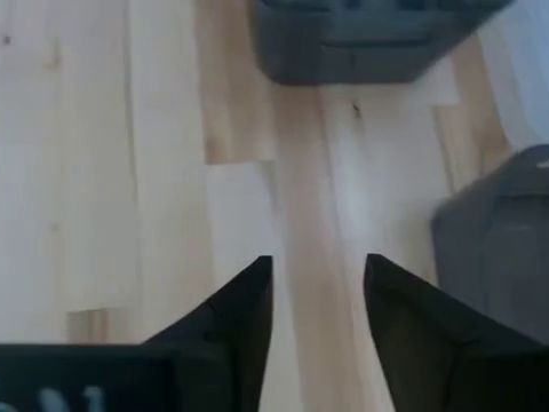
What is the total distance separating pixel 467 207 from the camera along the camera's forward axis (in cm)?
19.8

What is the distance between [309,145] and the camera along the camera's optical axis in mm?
243

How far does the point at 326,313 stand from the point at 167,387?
0.654ft

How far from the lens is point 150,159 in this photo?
0.236 m

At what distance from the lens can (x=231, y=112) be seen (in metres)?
0.244

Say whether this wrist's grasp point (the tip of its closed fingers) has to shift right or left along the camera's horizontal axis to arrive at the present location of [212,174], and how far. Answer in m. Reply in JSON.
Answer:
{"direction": "left", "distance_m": 0.052}

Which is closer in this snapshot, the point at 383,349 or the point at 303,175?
the point at 383,349

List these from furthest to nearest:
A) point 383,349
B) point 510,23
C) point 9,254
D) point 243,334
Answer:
1. point 510,23
2. point 9,254
3. point 383,349
4. point 243,334

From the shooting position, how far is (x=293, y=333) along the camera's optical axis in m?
0.221

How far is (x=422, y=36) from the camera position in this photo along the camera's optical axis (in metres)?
0.200

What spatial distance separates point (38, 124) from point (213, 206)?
122mm

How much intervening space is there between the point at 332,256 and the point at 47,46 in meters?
0.230

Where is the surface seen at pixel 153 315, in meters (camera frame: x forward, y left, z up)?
(0.219, 0.071, -0.064)

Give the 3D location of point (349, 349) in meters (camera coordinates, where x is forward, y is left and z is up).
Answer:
(0.221, -0.045, -0.086)

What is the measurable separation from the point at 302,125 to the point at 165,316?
0.146 meters

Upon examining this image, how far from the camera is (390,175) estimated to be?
24.2 centimetres

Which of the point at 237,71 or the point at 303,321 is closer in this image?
the point at 303,321

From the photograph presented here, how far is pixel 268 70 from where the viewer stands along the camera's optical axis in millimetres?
241

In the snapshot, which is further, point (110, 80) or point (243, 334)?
point (110, 80)

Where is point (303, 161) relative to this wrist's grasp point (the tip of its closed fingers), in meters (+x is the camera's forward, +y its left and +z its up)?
(0.132, -0.006, 0.047)

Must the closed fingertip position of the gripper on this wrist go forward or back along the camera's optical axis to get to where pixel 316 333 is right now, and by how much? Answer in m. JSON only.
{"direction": "forward", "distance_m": 0.113}

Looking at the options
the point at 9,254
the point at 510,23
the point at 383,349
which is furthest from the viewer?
the point at 510,23

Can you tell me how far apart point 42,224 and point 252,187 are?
12.8 cm

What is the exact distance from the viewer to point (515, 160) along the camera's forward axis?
0.167 metres

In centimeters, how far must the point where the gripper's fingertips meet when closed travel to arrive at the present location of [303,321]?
12.5

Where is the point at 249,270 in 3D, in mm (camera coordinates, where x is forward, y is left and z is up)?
(94, 6, -16)
